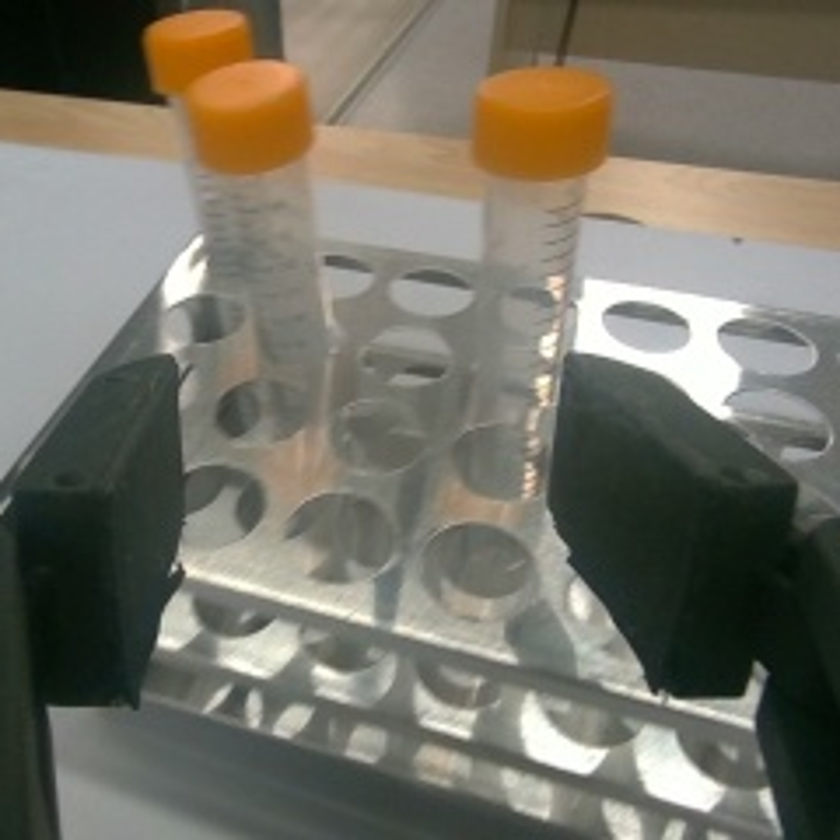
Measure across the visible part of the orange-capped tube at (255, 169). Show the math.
Actual size ≈ 5.7 cm
Edge pixels: (241, 63), (281, 361)
Apparent size = √((281 - 241)² + (361 - 63)²) = 301 px
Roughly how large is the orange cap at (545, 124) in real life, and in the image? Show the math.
Actual size ≈ 2.0 cm
Edge pixels: (474, 124), (607, 124)
Apparent size = 607 - 474 = 133 px
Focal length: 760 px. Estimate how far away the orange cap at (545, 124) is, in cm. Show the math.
Distance = focal length × actual size / apparent size = 760 × 2.0 / 133 = 11.4 cm
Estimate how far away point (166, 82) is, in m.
0.152
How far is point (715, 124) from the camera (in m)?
1.900
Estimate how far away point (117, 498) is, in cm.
7.4
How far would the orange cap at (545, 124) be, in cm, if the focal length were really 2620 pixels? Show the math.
Distance = focal length × actual size / apparent size = 2620 × 2.0 / 133 = 39.4 cm
